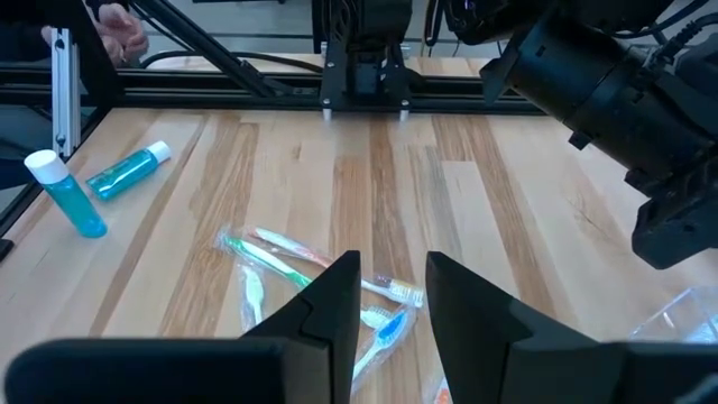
- Suppose the blue bottle seen at (46, 166) stays put and the gripper edges left from the camera's view. Does the gap between them shrink?
- Yes
- If this photo were printed on thin paper and viewed from the printed side, on which side would the blue bottle seen at (46, 166) be: right or left?
- Left
